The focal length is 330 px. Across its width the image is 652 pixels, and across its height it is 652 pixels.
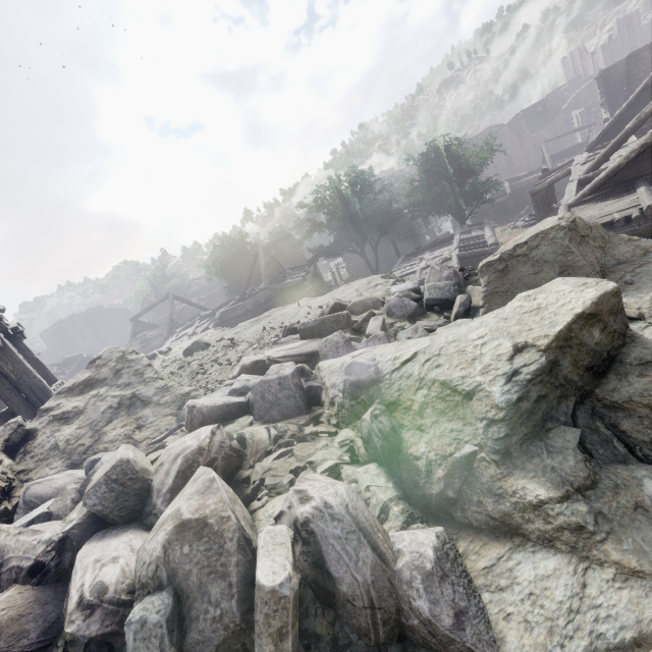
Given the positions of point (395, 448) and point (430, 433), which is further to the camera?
point (395, 448)

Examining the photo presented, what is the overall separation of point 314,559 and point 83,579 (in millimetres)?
1112

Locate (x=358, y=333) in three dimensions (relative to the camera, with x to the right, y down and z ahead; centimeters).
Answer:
(40, 10, 407)

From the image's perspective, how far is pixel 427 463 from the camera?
1.82m

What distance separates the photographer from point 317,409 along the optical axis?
2896 millimetres

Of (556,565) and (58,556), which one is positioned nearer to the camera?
(556,565)

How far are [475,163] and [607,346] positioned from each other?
33.7 metres

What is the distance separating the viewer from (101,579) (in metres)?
1.49

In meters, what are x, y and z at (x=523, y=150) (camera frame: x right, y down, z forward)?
(36.89, -32.88, 61.00)

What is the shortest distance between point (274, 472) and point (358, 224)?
32.8 metres

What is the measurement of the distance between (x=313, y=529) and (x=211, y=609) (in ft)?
1.58

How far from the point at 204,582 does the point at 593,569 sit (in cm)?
148

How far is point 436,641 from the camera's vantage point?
3.87ft

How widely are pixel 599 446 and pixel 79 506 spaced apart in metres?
3.58

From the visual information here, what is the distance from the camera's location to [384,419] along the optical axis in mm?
2109

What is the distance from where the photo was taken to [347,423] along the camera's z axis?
248 centimetres

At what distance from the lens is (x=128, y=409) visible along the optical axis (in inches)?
169

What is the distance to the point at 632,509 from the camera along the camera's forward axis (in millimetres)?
1240

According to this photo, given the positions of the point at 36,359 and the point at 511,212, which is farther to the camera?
the point at 511,212

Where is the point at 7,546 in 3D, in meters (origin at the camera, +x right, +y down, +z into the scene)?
(-1.93, 1.34, 1.98)

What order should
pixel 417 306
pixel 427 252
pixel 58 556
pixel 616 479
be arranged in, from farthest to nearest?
pixel 427 252, pixel 417 306, pixel 58 556, pixel 616 479

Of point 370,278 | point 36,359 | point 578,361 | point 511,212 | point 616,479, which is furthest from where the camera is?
point 511,212

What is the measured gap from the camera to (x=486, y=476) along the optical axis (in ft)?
5.12
